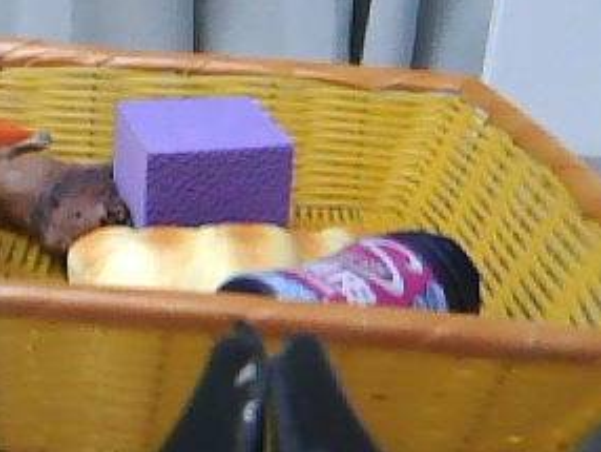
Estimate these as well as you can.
z offset the spot at (101, 38) from the spot at (188, 213) (cm)	24.8
farther from camera (the spot at (524, 165) vs the spot at (196, 320))	spot at (524, 165)
the spot at (15, 112) vs the spot at (480, 219) nearer	spot at (480, 219)
lens-to-spot at (32, 57) distance (cm)	48.9
the spot at (32, 57) / the spot at (524, 165) distance (cm)	24.1
